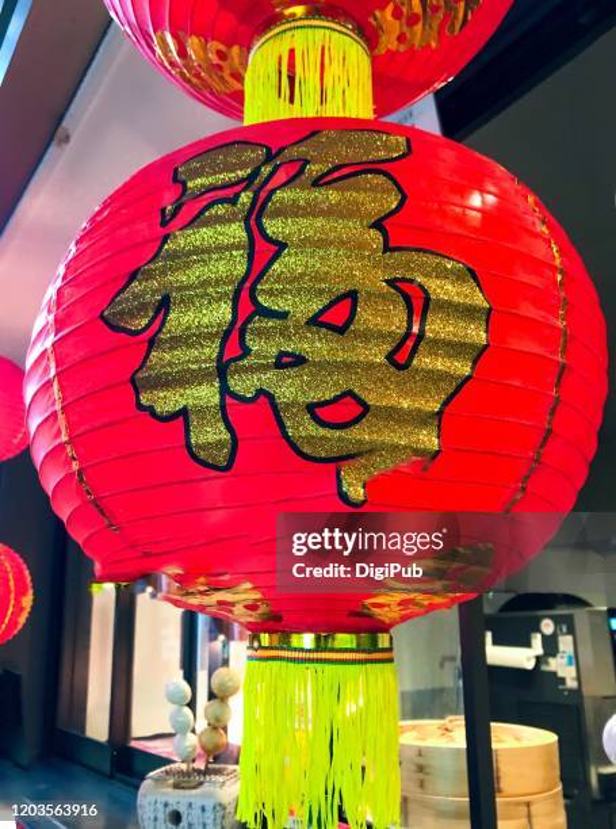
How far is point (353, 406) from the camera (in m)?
0.371
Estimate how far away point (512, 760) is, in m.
1.172
